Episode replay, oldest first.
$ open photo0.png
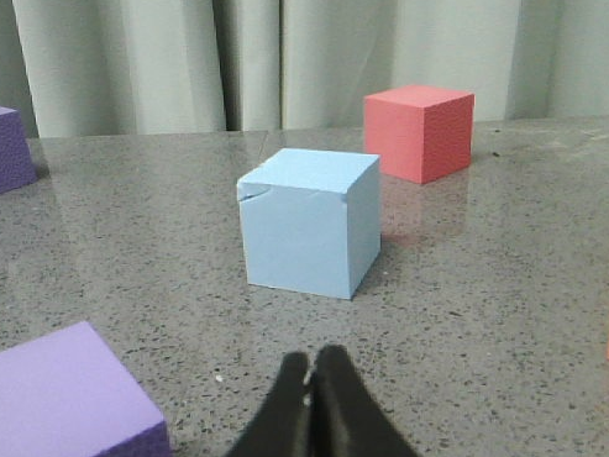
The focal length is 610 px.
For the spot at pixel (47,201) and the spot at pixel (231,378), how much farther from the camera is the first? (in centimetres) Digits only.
20.7

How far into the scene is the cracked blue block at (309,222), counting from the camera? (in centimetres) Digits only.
30.6

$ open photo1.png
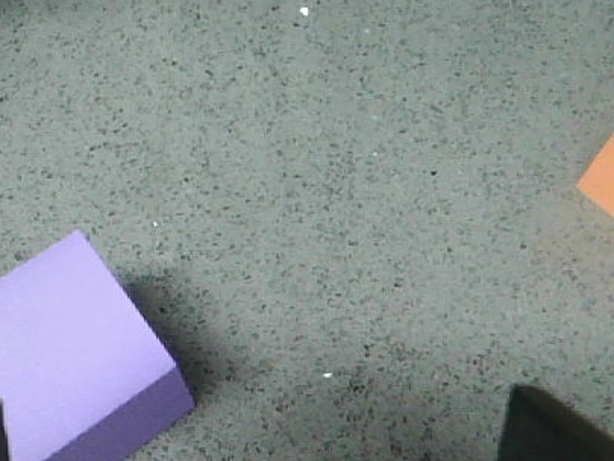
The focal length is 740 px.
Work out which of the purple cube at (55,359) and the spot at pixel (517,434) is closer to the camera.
spot at pixel (517,434)

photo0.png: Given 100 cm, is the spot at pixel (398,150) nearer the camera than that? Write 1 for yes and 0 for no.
1

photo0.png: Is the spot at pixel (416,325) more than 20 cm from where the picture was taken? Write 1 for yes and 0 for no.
1

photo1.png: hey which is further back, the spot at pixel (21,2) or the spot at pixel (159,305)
spot at pixel (21,2)

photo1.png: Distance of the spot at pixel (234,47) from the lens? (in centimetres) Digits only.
35.5

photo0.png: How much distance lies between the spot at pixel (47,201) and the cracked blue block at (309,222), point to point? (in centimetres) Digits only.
25.6

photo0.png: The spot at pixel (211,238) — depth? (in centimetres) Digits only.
39.1

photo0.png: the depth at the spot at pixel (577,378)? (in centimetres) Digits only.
24.7

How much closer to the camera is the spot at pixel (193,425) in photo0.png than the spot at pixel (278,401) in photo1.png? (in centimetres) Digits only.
5.0

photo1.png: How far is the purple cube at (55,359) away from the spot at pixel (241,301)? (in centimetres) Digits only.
9.1

